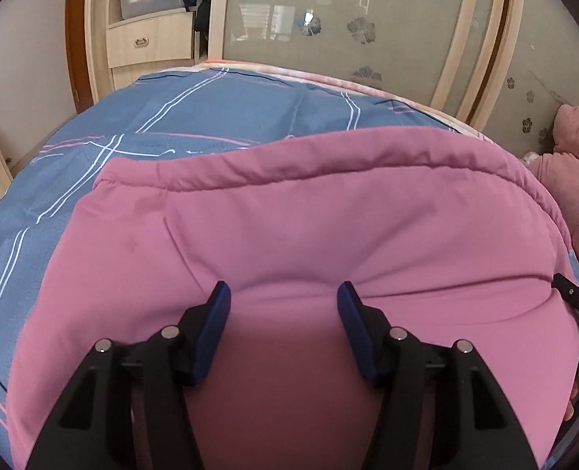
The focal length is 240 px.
1. does the camera sit more than 22 in from the spot at column 155, row 140
No
2. Let me know the depth of the spot at column 292, row 122. Reply in plain English.
Maybe 12.1 in.
3. What is the distance between the spot at column 192, row 255 and the spot at column 334, row 84, measured point to point? Reply in plain English.
I get 26.1 in.
